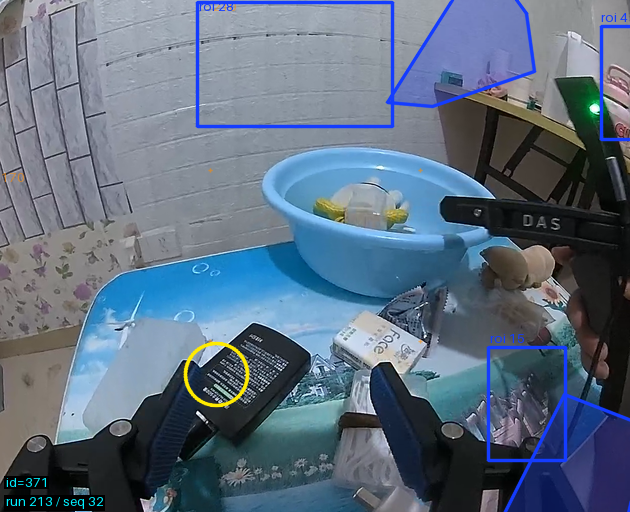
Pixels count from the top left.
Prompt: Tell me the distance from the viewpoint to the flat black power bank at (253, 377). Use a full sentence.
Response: Looking through the camera, the flat black power bank at (253, 377) is about 20.0 cm away.

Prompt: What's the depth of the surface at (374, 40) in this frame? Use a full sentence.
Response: The surface at (374, 40) has a depth from the camera of 66.5 cm.

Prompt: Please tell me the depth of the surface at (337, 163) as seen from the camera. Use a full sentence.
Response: From the viewpoint of this photo, the surface at (337, 163) is 41.0 cm away.

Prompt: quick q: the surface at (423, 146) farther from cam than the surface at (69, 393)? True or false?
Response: true

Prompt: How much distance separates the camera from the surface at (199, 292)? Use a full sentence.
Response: The scene depth at the surface at (199, 292) is 30.9 cm.

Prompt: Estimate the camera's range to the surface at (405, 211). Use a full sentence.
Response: The camera is separated from the surface at (405, 211) by 35.1 cm.

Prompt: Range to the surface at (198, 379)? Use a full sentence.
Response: From where the picture was taken, the surface at (198, 379) is about 10.0 cm away.

